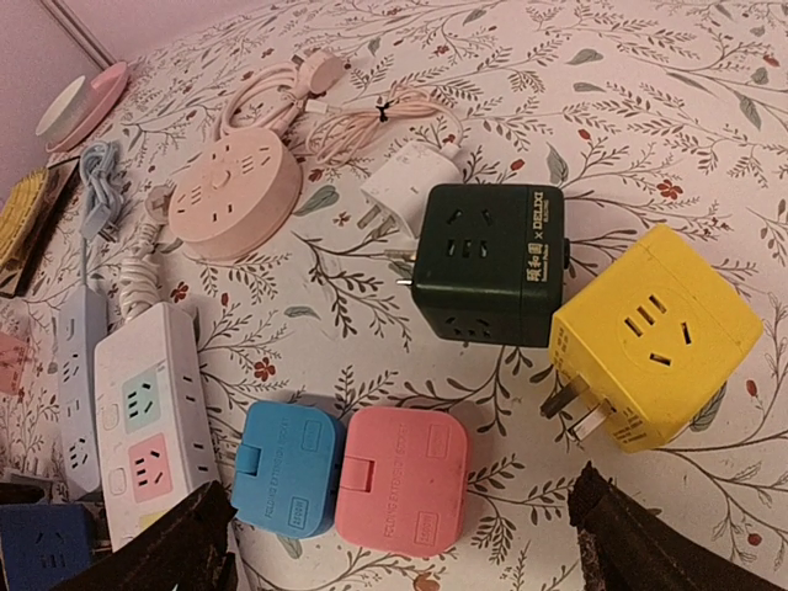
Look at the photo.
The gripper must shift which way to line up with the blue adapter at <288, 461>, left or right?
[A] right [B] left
B
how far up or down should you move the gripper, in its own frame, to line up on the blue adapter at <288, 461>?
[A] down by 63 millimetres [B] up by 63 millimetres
A
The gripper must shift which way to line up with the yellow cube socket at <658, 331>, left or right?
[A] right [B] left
A
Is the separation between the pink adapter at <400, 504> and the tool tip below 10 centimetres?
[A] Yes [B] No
A
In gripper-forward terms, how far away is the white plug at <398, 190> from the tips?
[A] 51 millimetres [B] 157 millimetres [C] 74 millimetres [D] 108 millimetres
B
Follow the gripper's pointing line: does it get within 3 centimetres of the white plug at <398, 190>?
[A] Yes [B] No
B
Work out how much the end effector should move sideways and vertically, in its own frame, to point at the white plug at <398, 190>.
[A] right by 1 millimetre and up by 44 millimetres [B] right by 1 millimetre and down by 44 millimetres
A
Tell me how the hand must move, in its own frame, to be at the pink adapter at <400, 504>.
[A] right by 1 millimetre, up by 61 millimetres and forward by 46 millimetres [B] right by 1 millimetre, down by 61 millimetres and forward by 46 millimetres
B
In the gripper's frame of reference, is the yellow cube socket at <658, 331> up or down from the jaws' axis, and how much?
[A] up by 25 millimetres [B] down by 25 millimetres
A
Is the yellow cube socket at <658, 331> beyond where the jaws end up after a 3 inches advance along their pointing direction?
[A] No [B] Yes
A
